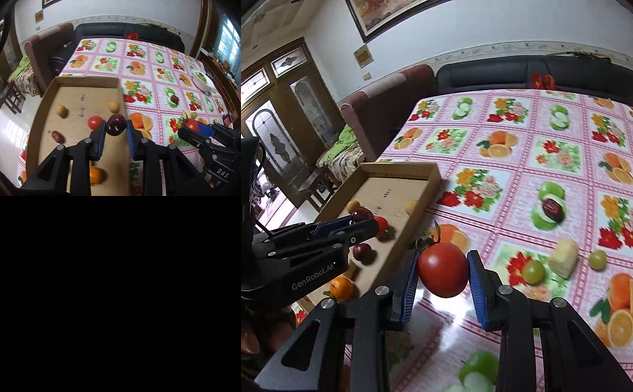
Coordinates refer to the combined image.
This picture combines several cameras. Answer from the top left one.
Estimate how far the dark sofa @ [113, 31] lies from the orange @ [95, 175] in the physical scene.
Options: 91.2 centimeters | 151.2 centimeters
151.2 centimeters
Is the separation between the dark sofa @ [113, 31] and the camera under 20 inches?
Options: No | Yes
No
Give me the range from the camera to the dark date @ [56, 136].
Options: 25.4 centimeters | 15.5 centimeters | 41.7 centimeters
15.5 centimeters
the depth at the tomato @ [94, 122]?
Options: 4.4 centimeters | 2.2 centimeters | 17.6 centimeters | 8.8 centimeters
17.6 centimeters
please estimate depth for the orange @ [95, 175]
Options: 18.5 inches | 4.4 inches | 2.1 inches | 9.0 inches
4.4 inches
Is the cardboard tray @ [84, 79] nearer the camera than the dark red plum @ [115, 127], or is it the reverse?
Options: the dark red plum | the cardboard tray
the dark red plum
